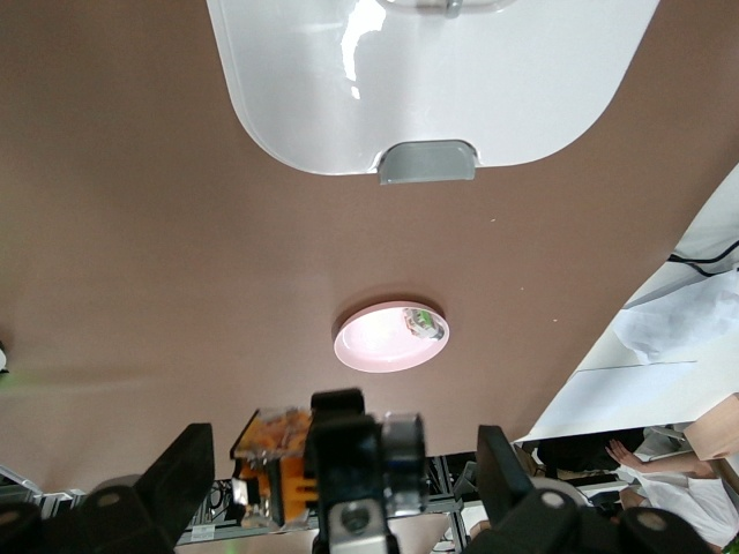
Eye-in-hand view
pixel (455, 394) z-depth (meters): 0.94
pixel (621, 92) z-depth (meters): 0.45
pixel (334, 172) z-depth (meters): 0.29
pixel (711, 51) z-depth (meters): 0.43
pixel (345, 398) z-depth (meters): 0.23
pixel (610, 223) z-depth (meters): 0.60
